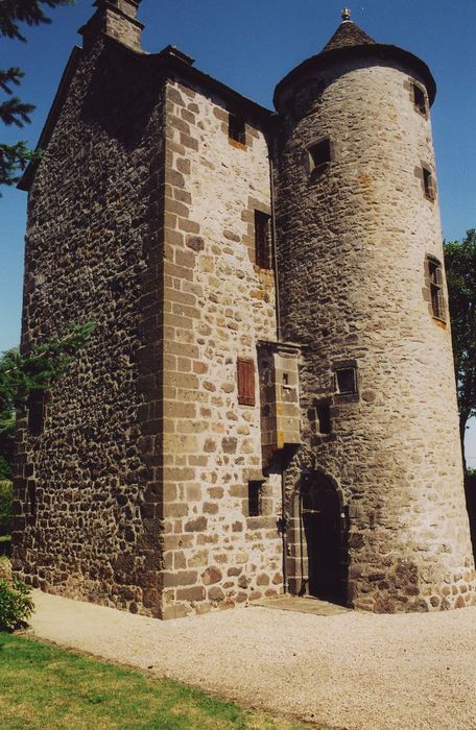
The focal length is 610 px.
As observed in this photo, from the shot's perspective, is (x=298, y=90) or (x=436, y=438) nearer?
(x=436, y=438)

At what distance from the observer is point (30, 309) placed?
14.7 m

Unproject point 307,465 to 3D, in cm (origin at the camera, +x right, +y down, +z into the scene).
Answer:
(134, 195, 1176)

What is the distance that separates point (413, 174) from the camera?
12438mm

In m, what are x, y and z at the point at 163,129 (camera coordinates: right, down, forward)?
(-1.39, -4.39, 11.34)

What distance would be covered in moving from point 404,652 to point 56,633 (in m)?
4.91

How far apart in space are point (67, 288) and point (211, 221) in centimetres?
383

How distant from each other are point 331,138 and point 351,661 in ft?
32.6

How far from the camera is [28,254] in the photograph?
15180 mm

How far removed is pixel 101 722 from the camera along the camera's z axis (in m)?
5.24

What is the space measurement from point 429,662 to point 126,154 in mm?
10328

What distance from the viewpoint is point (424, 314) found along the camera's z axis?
464 inches

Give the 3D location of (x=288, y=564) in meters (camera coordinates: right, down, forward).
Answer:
(0.97, 3.84, 11.69)

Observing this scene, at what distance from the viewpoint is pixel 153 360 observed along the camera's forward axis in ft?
34.4

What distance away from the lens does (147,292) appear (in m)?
10.9

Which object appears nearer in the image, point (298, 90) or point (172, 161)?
point (172, 161)

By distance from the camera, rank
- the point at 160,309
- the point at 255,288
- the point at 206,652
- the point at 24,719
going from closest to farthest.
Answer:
the point at 24,719 → the point at 206,652 → the point at 160,309 → the point at 255,288

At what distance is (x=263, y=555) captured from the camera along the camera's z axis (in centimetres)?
1139

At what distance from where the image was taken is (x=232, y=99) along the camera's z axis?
12867 millimetres

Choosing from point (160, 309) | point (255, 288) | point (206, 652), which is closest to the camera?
point (206, 652)

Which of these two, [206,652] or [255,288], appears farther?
[255,288]

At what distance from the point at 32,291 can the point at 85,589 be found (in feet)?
23.6

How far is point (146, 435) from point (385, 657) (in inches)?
201
